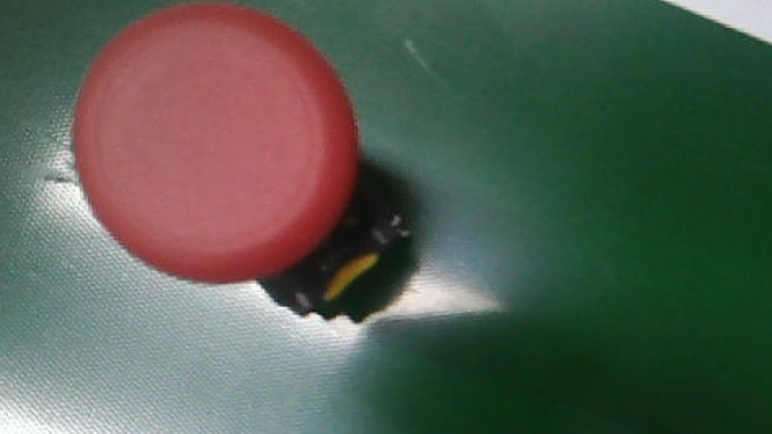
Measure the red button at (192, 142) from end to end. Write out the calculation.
Actual span ≈ 3.4 cm
Opposite edges: (74, 142), (356, 142)
Span in the image = 356 − 74 = 282 px
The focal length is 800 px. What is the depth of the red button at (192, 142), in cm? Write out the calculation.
Distance = focal length × actual span / span in the image = 800 × 3.4 / 282 = 9.6 cm
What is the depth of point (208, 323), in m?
0.179
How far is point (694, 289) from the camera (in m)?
0.185
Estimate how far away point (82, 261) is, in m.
0.177
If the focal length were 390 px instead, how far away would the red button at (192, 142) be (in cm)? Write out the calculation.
Distance = focal length × actual span / span in the image = 390 × 3.4 / 282 = 4.7 cm
